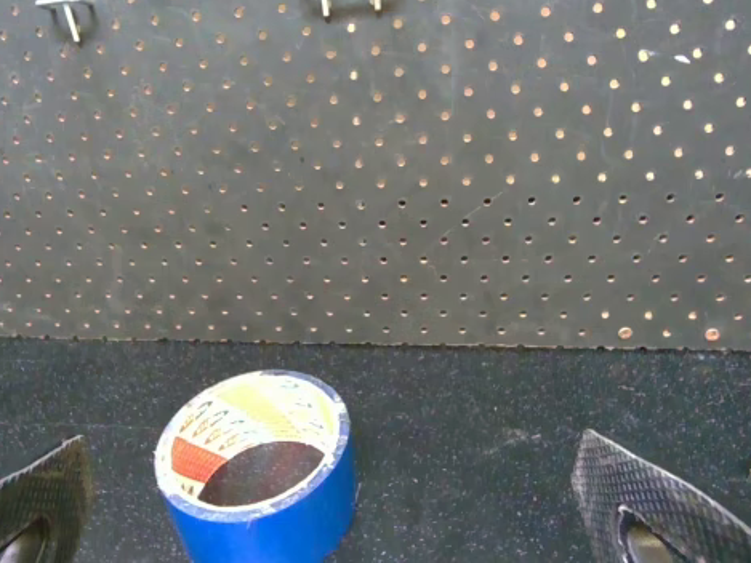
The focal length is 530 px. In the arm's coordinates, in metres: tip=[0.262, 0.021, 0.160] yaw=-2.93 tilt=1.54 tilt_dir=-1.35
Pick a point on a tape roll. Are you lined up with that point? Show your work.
Tape roll: pixel (257, 464)
Going straight down, the gripper lands: below the image
Error right in the image ≈ -0.057 m
Error up in the image ≈ 0.126 m
Image right, in the arm's axes = (cos(yaw), sin(yaw)) = (cos(-2.93), sin(-2.93)) = (-0.978, -0.210)
Image up, in the arm's axes = (-sin(yaw), cos(yaw)) = (0.210, -0.978)
Move = error right * image right + error up * image up = -0.057 * (-0.978, -0.210) + 0.126 * (0.210, -0.978) = (0.082, -0.111) m
New position = tip + move = (0.262, 0.021) + (0.082, -0.111) = (0.344, -0.090) m
Length of the move = sqrt(0.082^2 + (-0.111)^2) = 0.138 m
Lined up (within 0.02 m)? 0.138 >= 0.02, so no
